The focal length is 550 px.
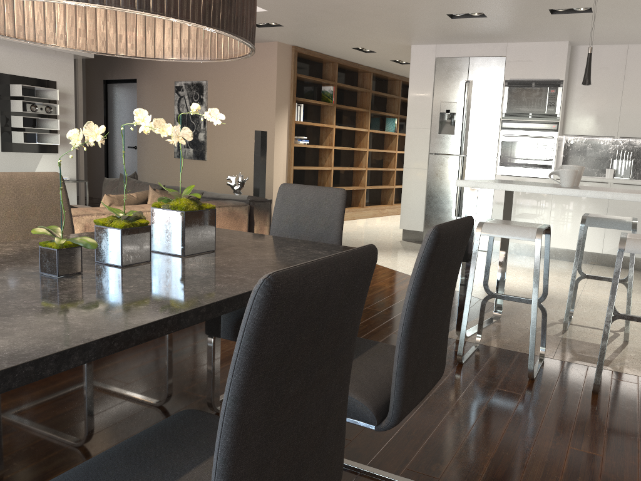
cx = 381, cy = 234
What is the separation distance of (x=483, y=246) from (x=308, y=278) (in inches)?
244

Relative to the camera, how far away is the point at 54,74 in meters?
6.96

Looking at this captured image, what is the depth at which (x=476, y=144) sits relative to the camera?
6755mm

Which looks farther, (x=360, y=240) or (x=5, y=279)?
(x=360, y=240)

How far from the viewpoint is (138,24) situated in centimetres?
139

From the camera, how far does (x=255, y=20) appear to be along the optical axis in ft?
5.21

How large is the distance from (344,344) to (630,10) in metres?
4.92

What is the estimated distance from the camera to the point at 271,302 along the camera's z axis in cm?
76

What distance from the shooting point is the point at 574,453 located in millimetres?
2199

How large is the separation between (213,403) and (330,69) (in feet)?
23.0

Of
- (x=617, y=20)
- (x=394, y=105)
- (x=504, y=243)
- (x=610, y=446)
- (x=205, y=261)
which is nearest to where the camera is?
(x=205, y=261)

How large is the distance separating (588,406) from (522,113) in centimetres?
453

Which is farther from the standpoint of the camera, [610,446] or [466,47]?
[466,47]

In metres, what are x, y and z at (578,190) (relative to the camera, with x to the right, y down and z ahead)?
(1.11, -0.25, 3.10)

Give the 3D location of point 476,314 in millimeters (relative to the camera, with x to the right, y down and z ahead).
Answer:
(707, 585, 4078)

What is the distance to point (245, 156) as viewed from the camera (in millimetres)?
7793

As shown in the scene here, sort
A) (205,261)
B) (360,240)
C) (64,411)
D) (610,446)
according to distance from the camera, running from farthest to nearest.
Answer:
(360,240), (610,446), (205,261), (64,411)

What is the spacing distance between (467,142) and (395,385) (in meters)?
5.66

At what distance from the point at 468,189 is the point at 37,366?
2.73m

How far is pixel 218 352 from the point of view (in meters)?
2.07

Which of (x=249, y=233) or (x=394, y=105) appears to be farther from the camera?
(x=394, y=105)

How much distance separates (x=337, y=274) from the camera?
913 mm

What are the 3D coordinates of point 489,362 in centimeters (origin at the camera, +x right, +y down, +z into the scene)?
(61, 72, 313)
